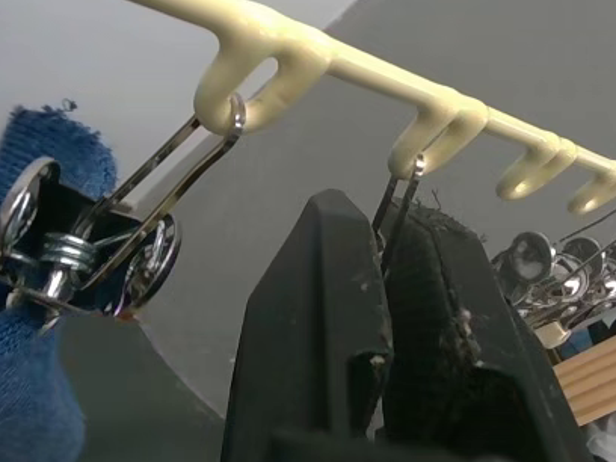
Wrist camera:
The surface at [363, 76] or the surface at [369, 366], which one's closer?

The surface at [369, 366]

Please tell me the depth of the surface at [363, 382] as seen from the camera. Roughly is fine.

7 centimetres

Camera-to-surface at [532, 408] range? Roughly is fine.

6 centimetres

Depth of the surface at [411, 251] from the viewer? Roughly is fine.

8 centimetres

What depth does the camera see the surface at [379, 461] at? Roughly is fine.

5 centimetres

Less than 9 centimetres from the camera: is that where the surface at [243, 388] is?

Yes

